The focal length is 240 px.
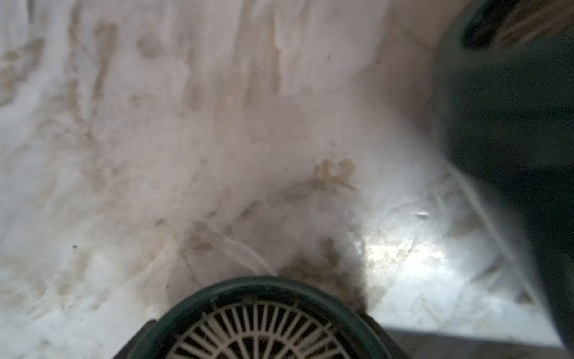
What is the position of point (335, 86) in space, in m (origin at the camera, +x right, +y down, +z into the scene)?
(0.012, -0.023, 0.068)

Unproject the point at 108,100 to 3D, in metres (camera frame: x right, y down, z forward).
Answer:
(-0.053, -0.022, 0.067)

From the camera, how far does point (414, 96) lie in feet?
0.227

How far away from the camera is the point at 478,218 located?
81 mm

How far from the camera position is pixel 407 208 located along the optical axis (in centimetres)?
7.9

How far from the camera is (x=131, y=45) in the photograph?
0.063 meters

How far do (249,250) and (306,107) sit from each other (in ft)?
0.157

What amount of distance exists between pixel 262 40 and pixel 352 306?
0.289ft

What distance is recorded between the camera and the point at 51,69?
6.4 centimetres

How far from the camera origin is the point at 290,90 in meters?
0.068

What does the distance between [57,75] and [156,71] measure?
0.030 meters

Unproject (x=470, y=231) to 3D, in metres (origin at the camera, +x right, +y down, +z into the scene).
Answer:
(0.057, 0.016, 0.082)

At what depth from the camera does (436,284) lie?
89mm

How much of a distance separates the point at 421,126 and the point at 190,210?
7.3 cm

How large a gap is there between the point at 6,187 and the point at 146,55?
0.069 meters

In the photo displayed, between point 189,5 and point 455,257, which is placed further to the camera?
point 455,257

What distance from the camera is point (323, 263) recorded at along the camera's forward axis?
85 millimetres

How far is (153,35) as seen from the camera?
0.204 feet

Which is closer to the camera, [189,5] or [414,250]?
[189,5]
